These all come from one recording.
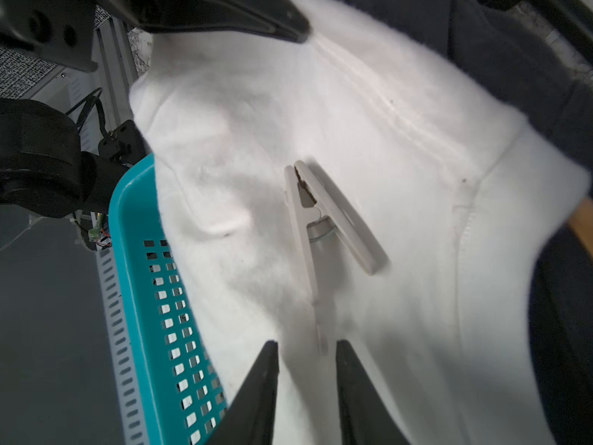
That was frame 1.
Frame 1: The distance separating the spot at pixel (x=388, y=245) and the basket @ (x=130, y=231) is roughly 198 mm.
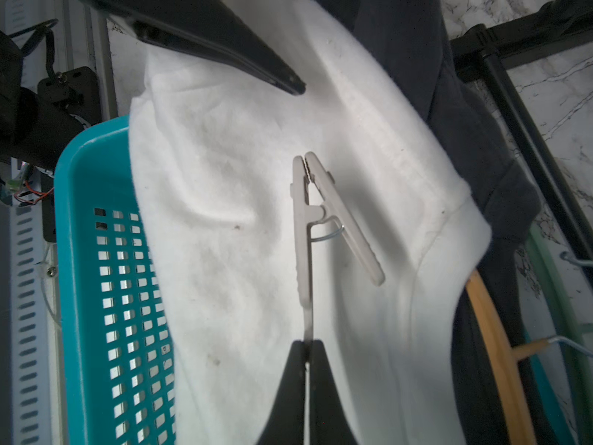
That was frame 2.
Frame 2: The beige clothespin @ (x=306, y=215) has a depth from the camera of 102 mm.
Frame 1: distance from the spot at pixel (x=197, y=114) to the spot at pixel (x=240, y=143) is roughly 26 mm
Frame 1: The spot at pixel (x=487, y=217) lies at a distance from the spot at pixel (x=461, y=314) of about 34 mm.
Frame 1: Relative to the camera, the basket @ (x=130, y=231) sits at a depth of 204 mm.
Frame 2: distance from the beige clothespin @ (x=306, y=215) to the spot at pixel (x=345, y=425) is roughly 64 mm
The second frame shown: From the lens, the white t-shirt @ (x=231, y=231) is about 134 mm away.
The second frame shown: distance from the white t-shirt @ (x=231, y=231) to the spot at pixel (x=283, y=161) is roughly 46 mm
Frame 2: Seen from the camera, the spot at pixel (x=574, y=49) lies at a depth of 273 mm.
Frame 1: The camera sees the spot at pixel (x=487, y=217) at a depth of 78 mm.
